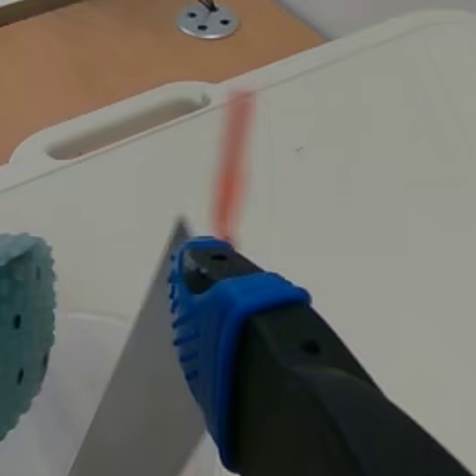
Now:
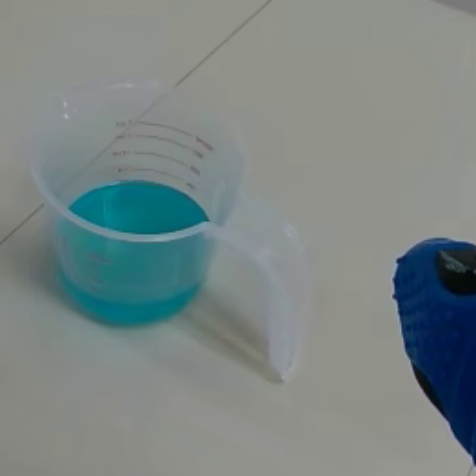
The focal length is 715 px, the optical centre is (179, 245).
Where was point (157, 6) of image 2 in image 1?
out of view
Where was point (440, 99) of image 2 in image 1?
out of view
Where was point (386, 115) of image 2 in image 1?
out of view
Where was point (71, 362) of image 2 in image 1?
out of view
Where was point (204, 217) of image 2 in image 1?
out of view
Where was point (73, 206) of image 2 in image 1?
out of view
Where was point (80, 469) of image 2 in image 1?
out of view
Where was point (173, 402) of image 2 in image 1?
out of view
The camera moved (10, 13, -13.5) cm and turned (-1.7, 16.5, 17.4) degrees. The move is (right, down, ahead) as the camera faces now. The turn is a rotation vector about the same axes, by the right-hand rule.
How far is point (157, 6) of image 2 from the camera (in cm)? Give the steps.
In image 1: out of view, so can't triangulate
Depth by eye ≈ 52.8 cm
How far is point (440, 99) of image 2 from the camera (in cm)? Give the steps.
In image 1: out of view, so can't triangulate
Depth by eye ≈ 47.4 cm
